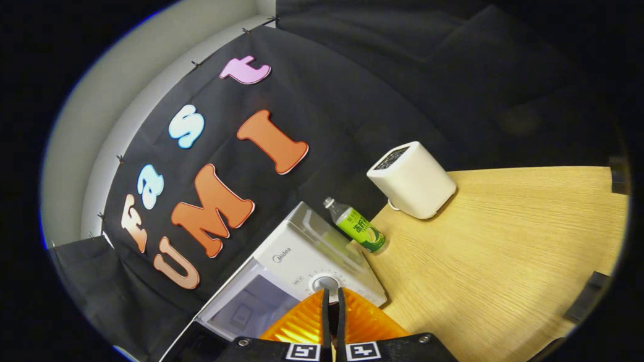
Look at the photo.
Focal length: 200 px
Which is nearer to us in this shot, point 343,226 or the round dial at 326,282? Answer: The round dial at 326,282.
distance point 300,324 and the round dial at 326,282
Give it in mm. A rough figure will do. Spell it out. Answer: Two hundred millimetres.
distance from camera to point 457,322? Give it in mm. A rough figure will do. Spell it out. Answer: One hundred thirty-seven millimetres.
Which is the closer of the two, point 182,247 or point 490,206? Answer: Point 490,206.
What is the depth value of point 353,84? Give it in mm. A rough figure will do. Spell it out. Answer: Seven hundred fifty-one millimetres.
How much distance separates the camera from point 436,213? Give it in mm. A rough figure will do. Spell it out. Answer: Three hundred ninety-two millimetres.
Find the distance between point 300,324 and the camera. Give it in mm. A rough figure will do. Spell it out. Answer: Seventy-nine millimetres.
